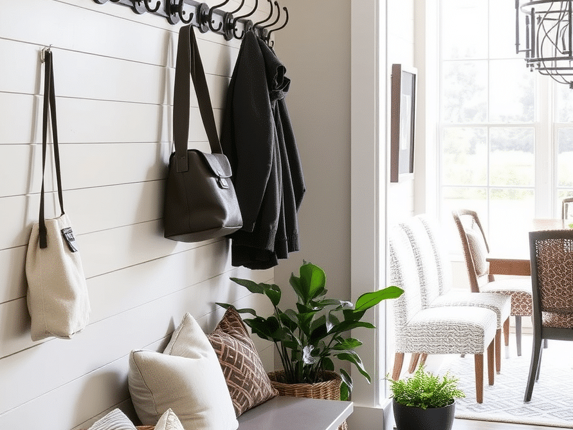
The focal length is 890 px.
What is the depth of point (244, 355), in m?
3.07
